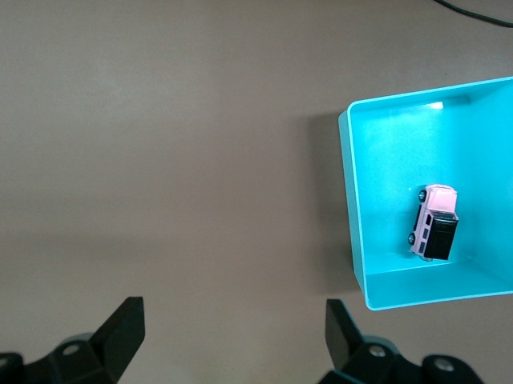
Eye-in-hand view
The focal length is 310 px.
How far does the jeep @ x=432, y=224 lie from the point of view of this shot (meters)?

0.509 m

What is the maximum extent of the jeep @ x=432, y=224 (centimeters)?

13.0 cm

